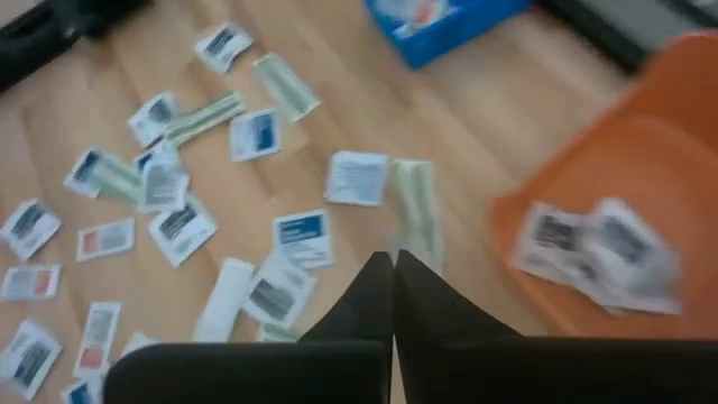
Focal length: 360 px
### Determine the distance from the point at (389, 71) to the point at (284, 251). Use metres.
~0.198 m

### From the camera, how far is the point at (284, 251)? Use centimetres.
The camera is 31.4 cm from the point at (284, 251).

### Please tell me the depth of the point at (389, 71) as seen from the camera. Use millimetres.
About 351 mm from the camera.

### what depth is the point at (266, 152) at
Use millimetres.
Close to 349 mm.

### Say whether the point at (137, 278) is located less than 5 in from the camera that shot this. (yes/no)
No.

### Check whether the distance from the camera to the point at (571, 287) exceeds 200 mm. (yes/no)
Yes.

